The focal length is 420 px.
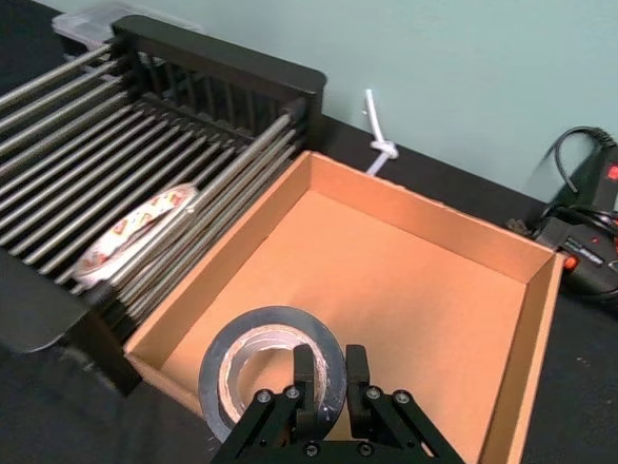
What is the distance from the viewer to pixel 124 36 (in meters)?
0.369

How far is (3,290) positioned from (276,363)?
148mm

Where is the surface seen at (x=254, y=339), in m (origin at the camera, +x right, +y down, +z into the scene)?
(-0.024, 0.047, 0.184)

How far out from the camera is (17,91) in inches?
12.52

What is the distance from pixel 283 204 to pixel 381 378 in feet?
0.482

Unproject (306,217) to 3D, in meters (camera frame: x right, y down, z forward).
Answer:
(-0.002, -0.011, 0.337)

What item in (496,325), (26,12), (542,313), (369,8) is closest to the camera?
(542,313)

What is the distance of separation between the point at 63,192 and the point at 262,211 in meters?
0.169

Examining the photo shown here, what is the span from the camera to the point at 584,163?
0.318 m

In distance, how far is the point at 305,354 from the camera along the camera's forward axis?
170 mm

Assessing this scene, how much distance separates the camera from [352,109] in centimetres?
41.2

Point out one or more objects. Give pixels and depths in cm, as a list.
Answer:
- roll [259,322]: 18.6 cm
- cardboard floor [397,277]: 30.1 cm

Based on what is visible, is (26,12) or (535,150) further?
(26,12)

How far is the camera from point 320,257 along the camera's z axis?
0.311 meters

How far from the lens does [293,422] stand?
14.7cm

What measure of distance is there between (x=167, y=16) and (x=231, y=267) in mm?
345

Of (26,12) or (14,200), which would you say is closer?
(14,200)

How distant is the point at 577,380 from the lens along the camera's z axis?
0.841 feet
